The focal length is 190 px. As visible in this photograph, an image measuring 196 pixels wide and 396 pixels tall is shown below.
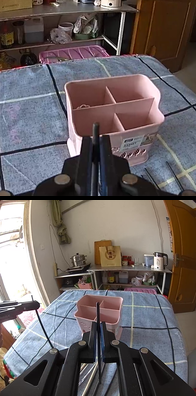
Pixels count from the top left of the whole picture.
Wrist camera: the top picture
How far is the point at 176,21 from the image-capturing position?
1.58 m

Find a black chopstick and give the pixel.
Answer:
(95,189)

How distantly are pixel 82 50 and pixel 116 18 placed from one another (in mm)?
386

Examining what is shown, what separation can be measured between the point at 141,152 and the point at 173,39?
1654mm

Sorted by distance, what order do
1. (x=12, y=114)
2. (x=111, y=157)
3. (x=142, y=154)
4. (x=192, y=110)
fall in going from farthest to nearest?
(x=192, y=110) > (x=12, y=114) > (x=142, y=154) > (x=111, y=157)

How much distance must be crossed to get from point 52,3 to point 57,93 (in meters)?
1.05

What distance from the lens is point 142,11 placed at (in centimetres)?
132.9

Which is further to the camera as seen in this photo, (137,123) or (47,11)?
(47,11)

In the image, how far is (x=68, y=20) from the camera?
61.25 inches

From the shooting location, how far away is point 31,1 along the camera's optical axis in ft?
3.76

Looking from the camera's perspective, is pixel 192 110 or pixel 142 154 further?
pixel 192 110

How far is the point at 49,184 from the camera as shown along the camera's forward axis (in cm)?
7.4

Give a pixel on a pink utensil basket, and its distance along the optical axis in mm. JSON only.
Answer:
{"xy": [113, 108], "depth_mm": 304}

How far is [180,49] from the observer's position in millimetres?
1861

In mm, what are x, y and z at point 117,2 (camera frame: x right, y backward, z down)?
(137, -1194, -651)

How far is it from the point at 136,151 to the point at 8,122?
0.910 feet

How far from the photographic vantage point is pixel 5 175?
29.9 centimetres

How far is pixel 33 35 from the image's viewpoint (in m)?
1.41

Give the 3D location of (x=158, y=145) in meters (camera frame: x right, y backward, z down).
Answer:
(0.128, -0.390, 0.101)
